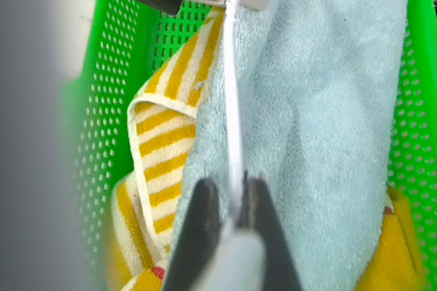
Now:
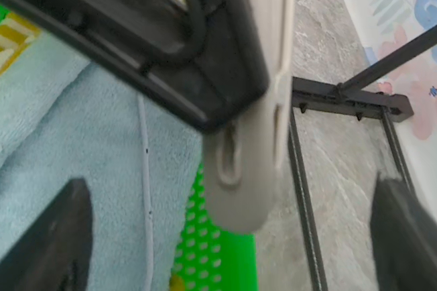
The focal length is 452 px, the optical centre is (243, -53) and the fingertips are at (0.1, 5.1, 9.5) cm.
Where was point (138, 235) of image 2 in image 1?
[351, 158]
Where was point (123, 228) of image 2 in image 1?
[337, 154]
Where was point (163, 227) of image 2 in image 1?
[373, 150]
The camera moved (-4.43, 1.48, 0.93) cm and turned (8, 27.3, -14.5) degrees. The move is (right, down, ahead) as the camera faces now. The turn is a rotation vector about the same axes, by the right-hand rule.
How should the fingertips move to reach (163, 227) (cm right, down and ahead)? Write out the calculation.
In image 1: (373, 150)
Lens distortion: small
With the camera's turn undone = (373, 150) rotated by (-8, -27.3, 14.5) degrees = (88, 234)
Shift in x = 88 - 163 = -75 px
Pixels from centre = 88 - 243 = -155 px
Depth = (focal length * move right - pixels from centre * move ahead) / shift = (452 * (-4.43) - (-155) * 0.93) / (-75) = (-2002.36 - (-144.15)) / (-75) = -1858.21 / (-75) = 24.8 cm
Right of the camera: about -4.3 cm
Down from the camera: about 14.4 cm
Offset = (right, down, depth) - fingertips = (-4.3, 14.4, 24.8) - (0.1, 5.1, 9.5) = (-4.4, 9.3, 15.3) cm
Between the fingers? no
